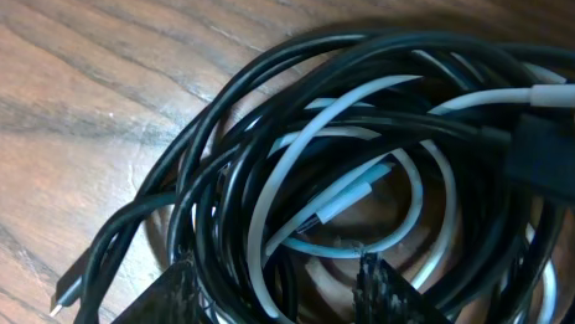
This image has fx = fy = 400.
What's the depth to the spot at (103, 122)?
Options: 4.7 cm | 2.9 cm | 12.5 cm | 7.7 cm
12.5 cm
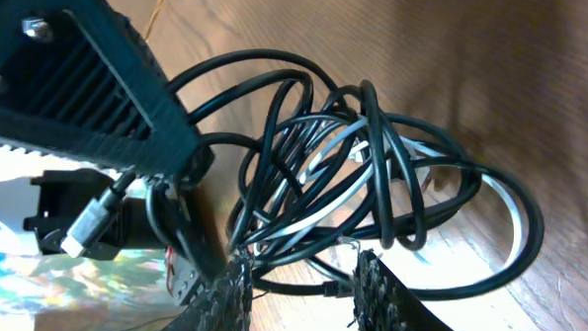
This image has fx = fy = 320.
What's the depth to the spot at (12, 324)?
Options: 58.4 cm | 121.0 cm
121.0 cm
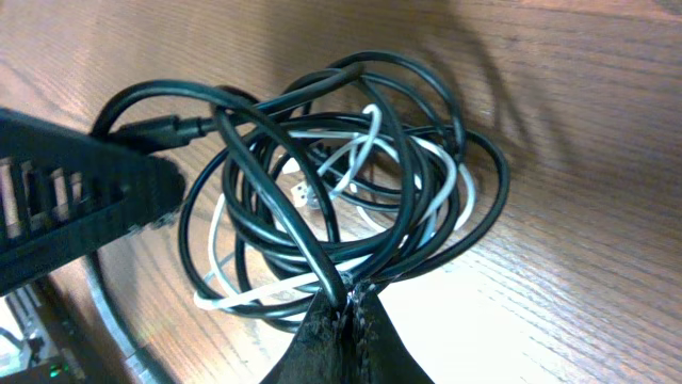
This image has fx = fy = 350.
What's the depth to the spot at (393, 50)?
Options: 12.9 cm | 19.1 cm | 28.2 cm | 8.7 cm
19.1 cm
